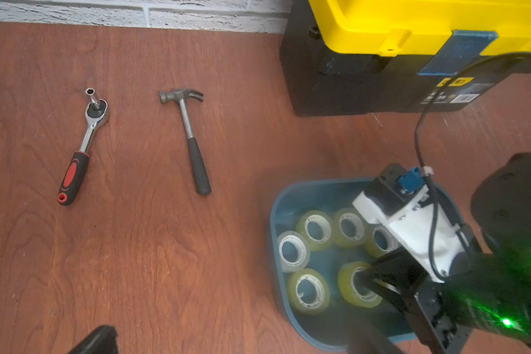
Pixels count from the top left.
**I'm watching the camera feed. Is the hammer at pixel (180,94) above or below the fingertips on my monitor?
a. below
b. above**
b

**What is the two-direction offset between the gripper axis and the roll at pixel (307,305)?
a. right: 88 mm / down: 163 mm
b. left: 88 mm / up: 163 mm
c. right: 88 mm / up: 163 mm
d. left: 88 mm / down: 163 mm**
a

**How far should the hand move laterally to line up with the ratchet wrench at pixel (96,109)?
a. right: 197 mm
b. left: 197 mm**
b

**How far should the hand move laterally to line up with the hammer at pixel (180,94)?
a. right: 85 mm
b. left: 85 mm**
b

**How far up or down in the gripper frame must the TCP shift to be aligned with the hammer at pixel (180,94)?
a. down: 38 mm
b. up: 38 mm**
b

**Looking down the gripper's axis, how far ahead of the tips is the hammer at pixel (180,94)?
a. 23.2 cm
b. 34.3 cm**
b

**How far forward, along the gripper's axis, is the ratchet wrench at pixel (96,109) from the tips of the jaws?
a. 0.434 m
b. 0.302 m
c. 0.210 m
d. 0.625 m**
b

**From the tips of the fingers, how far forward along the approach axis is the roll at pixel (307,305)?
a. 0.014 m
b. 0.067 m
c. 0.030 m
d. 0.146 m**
d

